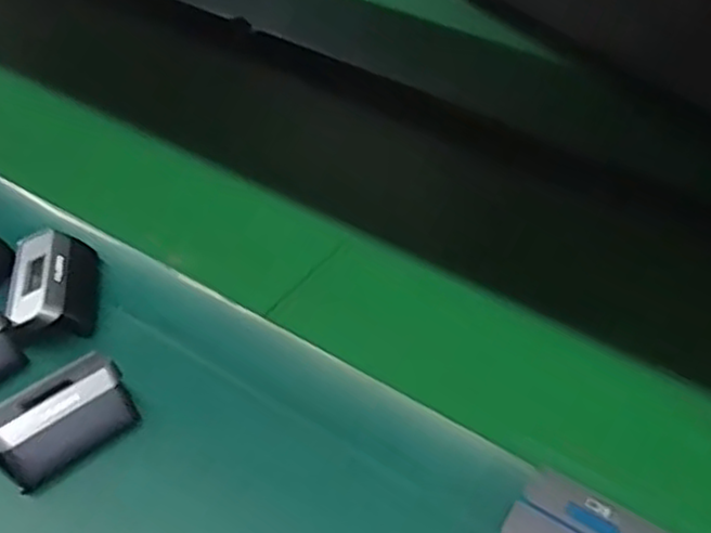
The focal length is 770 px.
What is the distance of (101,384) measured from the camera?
40.1 centimetres

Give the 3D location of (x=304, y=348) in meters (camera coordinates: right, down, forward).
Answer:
(-0.032, 0.050, 0.471)

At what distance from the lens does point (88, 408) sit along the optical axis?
39.7cm

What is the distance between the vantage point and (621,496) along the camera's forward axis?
1079 millimetres

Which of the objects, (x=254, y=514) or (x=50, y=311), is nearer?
(x=254, y=514)

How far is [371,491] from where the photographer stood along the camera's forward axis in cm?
40.8

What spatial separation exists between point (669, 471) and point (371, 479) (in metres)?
0.78

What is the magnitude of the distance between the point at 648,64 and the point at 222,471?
684 millimetres

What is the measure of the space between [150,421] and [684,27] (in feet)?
2.27

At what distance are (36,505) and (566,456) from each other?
2.985ft

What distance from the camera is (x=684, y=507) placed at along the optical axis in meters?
1.04

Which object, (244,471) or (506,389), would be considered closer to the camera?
(244,471)

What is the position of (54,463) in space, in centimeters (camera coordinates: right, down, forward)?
(-15.2, 9.9, 38.6)

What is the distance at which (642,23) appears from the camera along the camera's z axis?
832mm

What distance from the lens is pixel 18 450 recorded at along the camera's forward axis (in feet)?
1.23

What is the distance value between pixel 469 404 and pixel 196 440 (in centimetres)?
91.0

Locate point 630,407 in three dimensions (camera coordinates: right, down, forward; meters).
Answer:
(0.378, 0.195, 1.067)

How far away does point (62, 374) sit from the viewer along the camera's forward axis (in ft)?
1.34

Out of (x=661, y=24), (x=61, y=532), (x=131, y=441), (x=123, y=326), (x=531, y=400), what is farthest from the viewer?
(x=531, y=400)

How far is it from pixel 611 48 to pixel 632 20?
3.7 centimetres

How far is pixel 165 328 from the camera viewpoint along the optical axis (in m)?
0.47

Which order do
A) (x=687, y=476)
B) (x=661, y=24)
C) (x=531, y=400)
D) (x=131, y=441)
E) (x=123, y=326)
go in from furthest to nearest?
(x=531, y=400)
(x=687, y=476)
(x=661, y=24)
(x=123, y=326)
(x=131, y=441)

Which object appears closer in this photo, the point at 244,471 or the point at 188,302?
the point at 244,471
